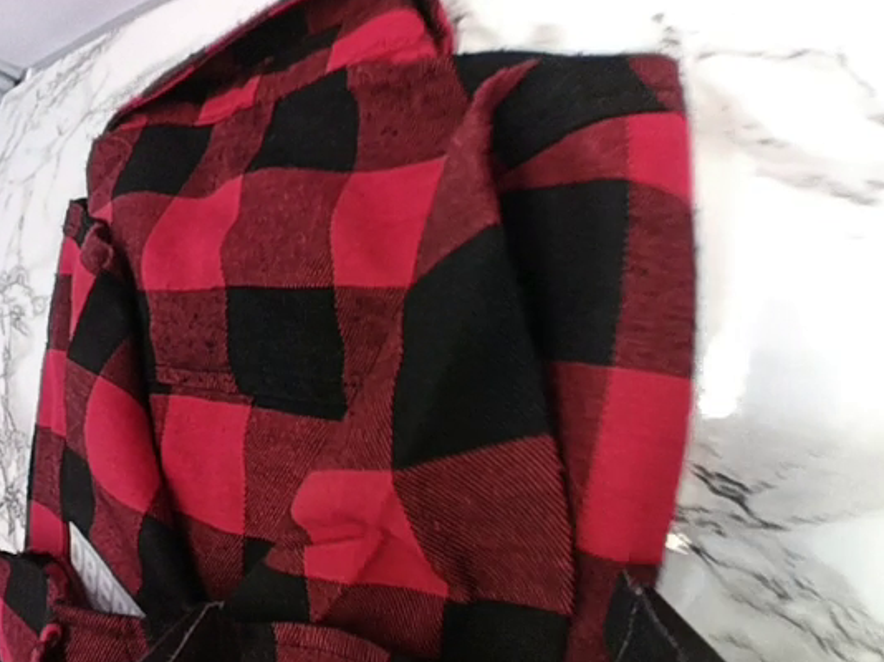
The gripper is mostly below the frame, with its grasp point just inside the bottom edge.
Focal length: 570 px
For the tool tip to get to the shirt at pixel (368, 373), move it 0.9 cm to the left, 2.4 cm up and 5.5 cm forward.
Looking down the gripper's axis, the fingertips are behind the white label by 5.7 cm.
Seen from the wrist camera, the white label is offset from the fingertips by 10.8 cm to the left.
